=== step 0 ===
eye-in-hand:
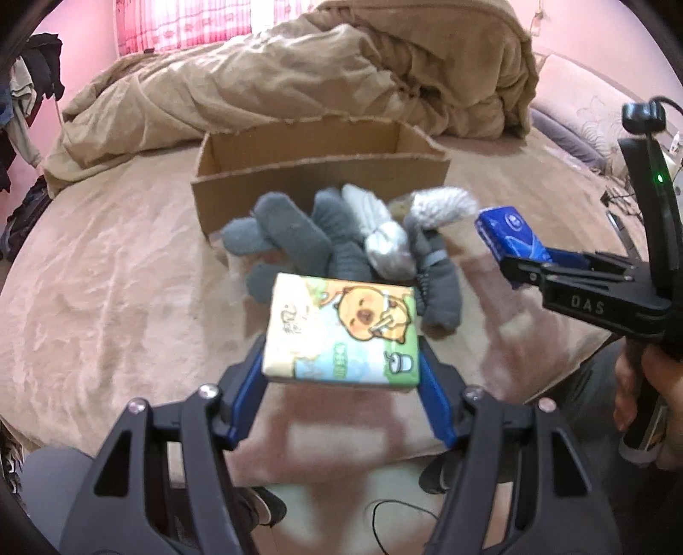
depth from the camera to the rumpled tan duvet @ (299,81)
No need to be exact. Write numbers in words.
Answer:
Thirty-three centimetres
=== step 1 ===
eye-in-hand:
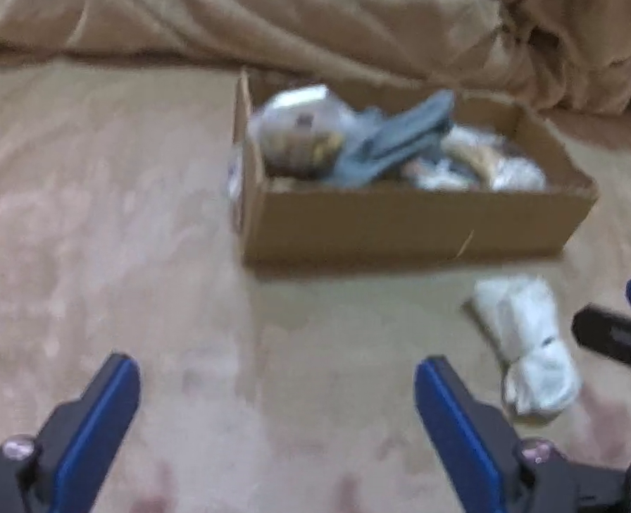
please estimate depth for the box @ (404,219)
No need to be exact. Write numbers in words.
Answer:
Twenty-four centimetres
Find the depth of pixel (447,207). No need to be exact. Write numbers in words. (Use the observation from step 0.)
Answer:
Twenty-one centimetres
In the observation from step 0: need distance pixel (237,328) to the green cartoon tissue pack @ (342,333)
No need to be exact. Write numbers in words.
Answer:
Twelve centimetres
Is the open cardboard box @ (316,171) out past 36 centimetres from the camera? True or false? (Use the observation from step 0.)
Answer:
False
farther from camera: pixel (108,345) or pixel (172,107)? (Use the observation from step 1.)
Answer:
Pixel (172,107)
